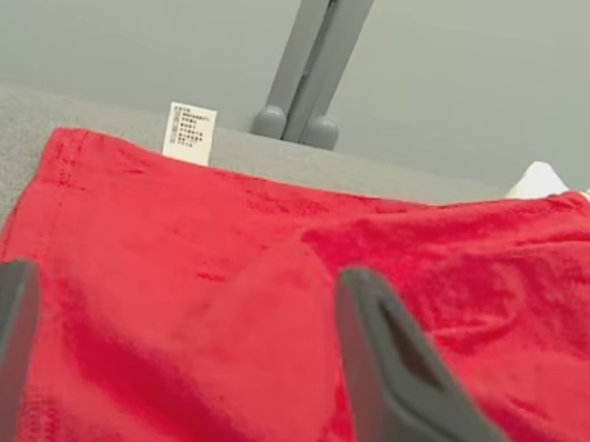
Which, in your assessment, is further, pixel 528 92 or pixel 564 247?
pixel 528 92

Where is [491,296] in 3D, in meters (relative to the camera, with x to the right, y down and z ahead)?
(0.082, 0.032, 0.334)

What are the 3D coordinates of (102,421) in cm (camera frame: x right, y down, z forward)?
(-6.1, 6.4, 22.9)

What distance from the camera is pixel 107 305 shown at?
10.70 inches

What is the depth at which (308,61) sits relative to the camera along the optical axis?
0.876 metres

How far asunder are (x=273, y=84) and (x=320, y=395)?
0.658 m

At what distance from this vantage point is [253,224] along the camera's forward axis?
14.67 inches

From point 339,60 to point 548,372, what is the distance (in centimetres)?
61.4

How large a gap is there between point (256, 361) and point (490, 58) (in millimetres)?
736

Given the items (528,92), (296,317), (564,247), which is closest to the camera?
(296,317)

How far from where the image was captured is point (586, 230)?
37.9cm

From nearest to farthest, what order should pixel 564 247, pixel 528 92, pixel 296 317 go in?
pixel 296 317 → pixel 564 247 → pixel 528 92

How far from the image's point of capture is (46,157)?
359 mm

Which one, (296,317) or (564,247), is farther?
(564,247)

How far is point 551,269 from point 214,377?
6.60 inches

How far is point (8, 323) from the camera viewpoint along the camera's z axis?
8.6cm

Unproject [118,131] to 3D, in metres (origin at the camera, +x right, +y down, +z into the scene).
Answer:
(-0.106, -0.055, 0.438)

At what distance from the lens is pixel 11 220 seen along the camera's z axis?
1.027 ft

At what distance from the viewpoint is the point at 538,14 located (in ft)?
2.941

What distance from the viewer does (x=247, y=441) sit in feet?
0.758

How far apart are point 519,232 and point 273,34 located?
53.7 cm

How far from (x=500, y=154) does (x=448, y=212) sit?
0.649 m
